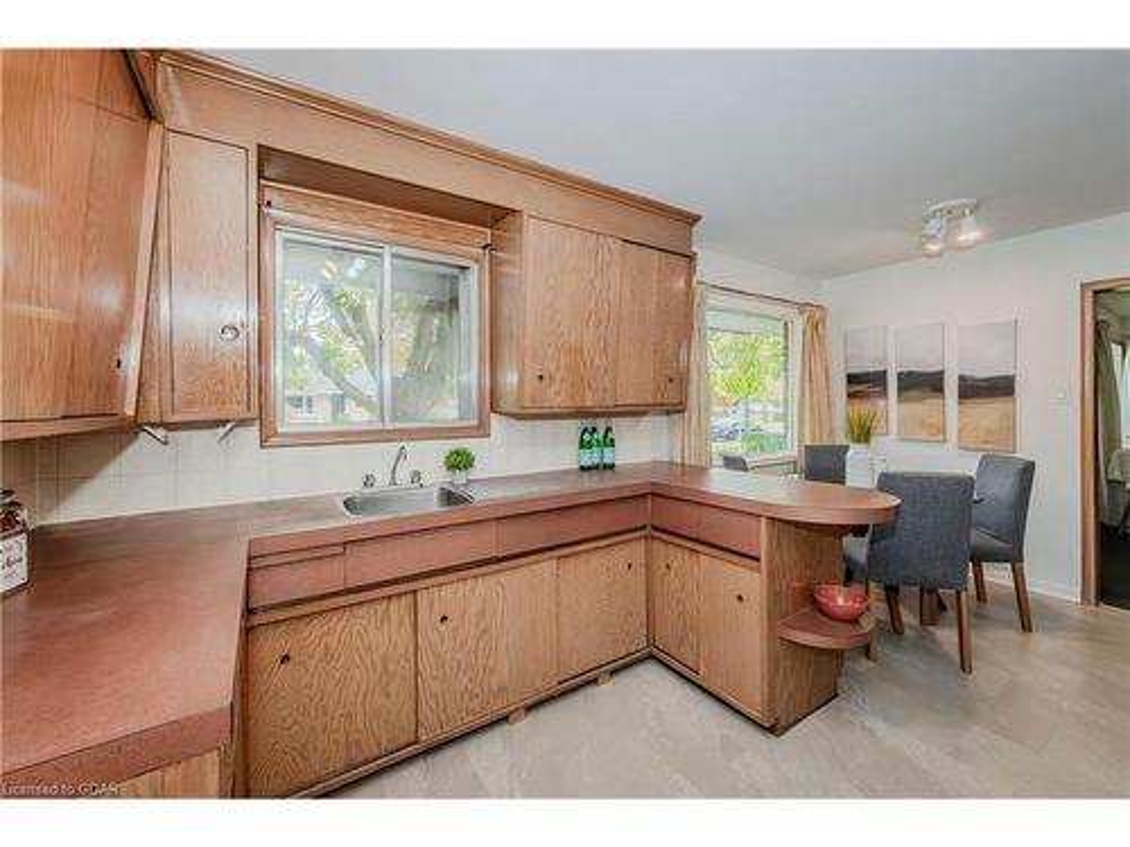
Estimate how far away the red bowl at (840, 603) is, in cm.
180.6
